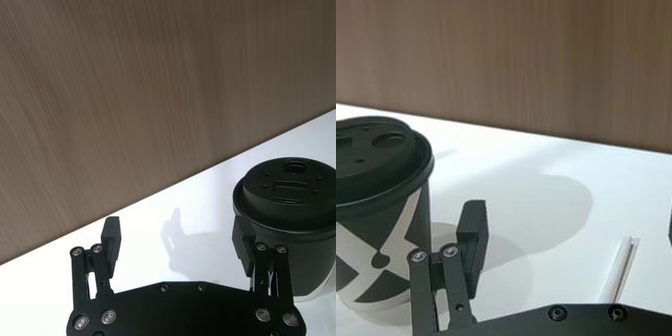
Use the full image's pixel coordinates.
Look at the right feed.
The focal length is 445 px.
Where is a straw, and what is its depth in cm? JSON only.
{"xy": [622, 262], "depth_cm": 31.6}
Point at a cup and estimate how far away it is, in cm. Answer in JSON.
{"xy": [358, 210], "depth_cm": 23.2}
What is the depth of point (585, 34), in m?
0.415
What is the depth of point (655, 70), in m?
0.409
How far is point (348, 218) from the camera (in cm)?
23.3
